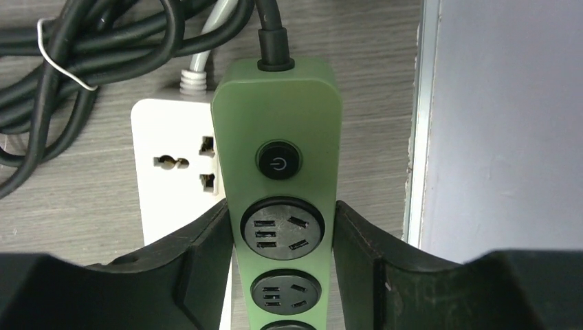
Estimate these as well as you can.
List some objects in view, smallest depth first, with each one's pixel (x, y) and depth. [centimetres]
1. coiled black cable: [83, 40], 13.9 cm
2. white power strip: [179, 177], 14.9 cm
3. grey metal panel: [81, 206], 18.6 cm

